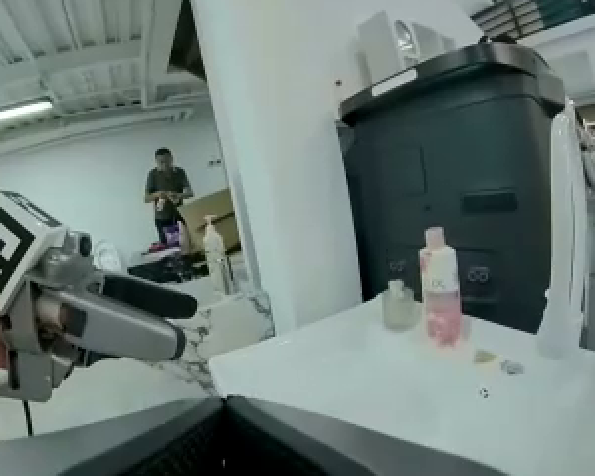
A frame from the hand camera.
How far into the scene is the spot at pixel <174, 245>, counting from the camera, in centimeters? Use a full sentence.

The distance from the camera to the spot at pixel <174, 245> is 244.8 centimeters.

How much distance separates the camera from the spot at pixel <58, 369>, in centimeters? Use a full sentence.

Along the camera's viewing axis, the spot at pixel <58, 369> is 16.8 centimeters out.

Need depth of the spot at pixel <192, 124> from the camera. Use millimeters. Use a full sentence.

The estimated depth of the spot at pixel <192, 124> from the camera is 4088 millimeters.

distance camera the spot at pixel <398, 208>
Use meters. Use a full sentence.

Seen from the camera, the spot at pixel <398, 208> lies at a depth of 0.826 meters.

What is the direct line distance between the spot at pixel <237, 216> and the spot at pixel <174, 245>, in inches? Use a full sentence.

The segment joining the spot at pixel <237, 216> and the spot at pixel <174, 245> has a length of 40.1 inches.

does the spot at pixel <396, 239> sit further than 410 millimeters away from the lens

yes

